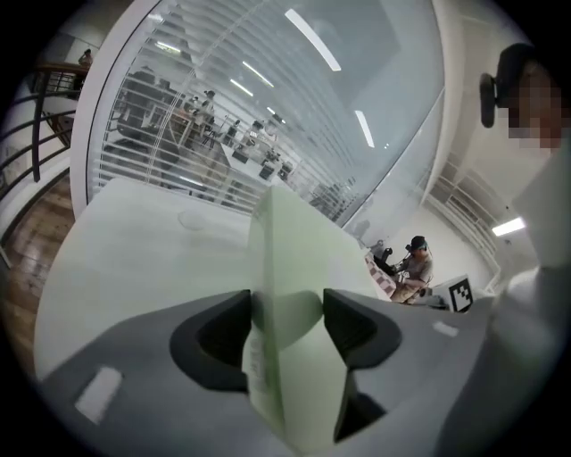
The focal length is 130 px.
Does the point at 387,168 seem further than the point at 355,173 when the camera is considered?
Yes

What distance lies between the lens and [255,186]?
0.374 meters

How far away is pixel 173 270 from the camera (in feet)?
0.472

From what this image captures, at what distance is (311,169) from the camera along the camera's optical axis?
17.06 inches

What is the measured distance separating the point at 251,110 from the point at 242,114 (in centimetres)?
2.3

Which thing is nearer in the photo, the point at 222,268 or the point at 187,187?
the point at 222,268

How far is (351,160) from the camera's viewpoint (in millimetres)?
487

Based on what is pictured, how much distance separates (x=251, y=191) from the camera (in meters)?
0.377

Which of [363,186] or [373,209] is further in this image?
[373,209]

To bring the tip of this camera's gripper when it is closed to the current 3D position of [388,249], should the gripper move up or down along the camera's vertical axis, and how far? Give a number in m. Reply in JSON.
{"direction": "down", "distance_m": 0.573}

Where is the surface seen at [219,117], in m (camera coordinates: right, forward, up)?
(-0.146, 0.221, 0.234)

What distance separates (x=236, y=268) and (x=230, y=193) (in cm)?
21.6

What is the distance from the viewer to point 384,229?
5.290ft

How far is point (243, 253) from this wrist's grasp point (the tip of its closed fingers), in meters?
0.186

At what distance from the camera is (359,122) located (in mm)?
380

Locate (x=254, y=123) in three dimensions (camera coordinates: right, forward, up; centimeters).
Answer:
(-7.7, 26.6, 24.3)

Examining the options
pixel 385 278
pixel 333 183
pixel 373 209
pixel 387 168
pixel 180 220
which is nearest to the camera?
pixel 180 220

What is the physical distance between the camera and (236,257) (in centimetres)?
24.6

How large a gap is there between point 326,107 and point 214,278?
19.39 inches

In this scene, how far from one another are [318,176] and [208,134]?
373mm

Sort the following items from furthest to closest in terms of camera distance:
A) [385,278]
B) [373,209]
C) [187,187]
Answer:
[385,278]
[373,209]
[187,187]

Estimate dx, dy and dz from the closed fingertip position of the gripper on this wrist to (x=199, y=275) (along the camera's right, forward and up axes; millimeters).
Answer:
(-135, 58, -17)

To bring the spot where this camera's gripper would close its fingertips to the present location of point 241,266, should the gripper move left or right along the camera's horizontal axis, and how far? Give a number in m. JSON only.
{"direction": "left", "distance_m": 0.093}

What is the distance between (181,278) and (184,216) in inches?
5.61

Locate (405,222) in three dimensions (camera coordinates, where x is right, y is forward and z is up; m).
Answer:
(3.114, 2.887, 0.108)

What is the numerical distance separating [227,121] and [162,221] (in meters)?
0.244

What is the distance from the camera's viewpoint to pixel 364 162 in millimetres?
529
